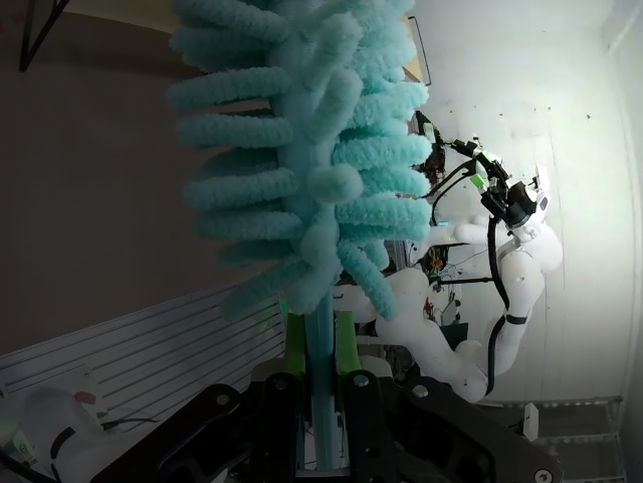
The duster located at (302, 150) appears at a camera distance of 9.5 centimetres.
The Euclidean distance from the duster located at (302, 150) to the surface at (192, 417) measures 8.1 centimetres.
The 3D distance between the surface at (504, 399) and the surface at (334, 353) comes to 433.4 centimetres.
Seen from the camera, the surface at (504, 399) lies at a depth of 354.2 centimetres.
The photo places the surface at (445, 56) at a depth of 317.2 centimetres.
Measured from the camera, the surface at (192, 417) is 9.2 centimetres away.
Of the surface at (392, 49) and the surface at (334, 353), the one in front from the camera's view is the surface at (392, 49).
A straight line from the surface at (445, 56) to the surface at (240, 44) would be 380.1 centimetres long.
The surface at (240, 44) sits 9.0 centimetres from the camera.
